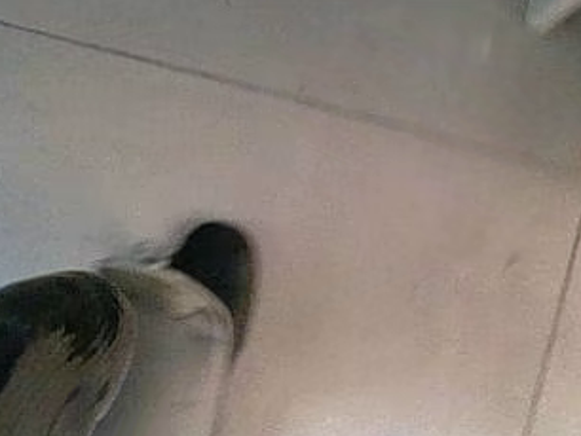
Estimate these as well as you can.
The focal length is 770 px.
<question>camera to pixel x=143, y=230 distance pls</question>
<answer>26.1 inches</answer>
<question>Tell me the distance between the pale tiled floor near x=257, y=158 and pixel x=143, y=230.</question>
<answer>4.6 inches</answer>
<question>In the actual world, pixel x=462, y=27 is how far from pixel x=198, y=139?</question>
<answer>9.8 inches</answer>
